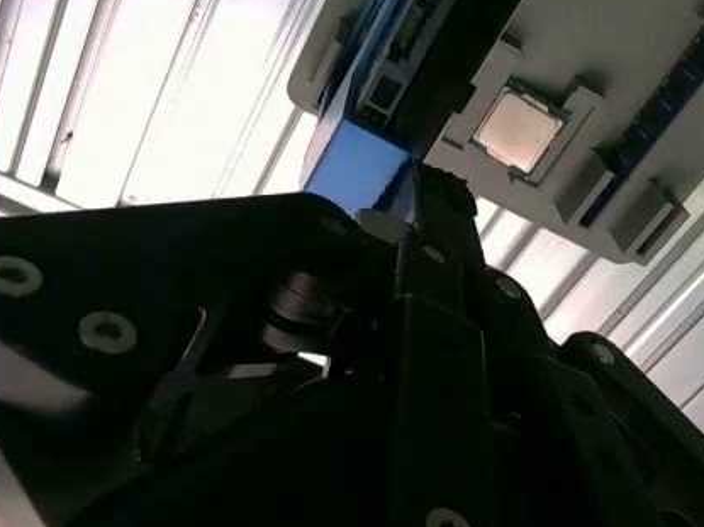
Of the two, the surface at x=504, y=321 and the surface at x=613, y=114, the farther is the surface at x=613, y=114.
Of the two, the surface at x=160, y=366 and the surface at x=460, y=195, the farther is the surface at x=460, y=195.
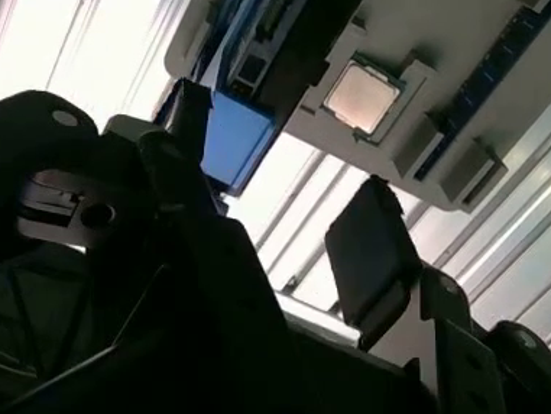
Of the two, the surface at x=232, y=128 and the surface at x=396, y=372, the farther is the surface at x=232, y=128.
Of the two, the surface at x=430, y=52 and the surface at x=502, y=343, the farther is the surface at x=430, y=52.
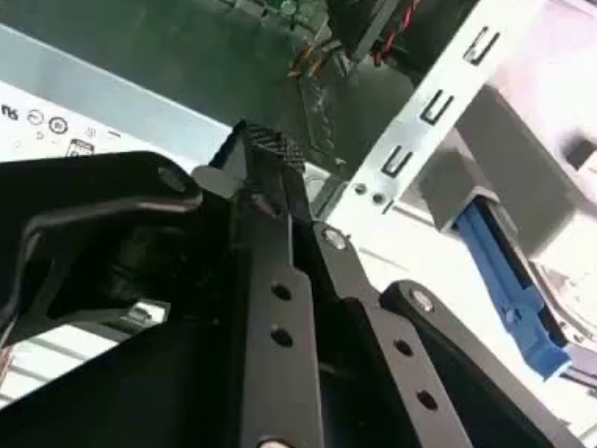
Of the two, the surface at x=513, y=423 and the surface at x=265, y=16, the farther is the surface at x=265, y=16.
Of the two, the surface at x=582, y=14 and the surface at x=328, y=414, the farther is the surface at x=582, y=14.
